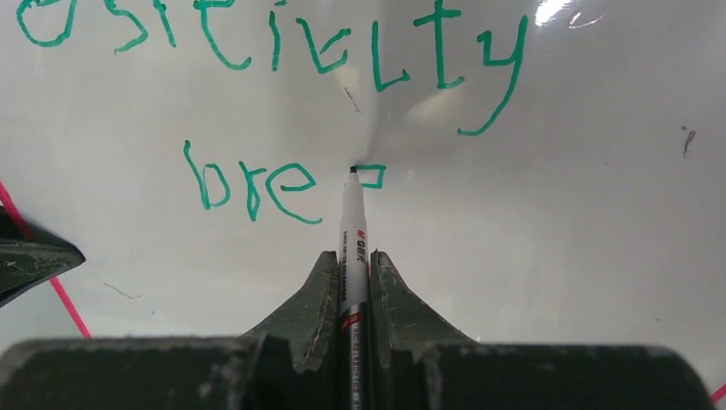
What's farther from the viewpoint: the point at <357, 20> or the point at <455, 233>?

the point at <455, 233>

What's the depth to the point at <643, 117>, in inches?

approx. 6 inches

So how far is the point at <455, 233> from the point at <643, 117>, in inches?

approx. 4 inches

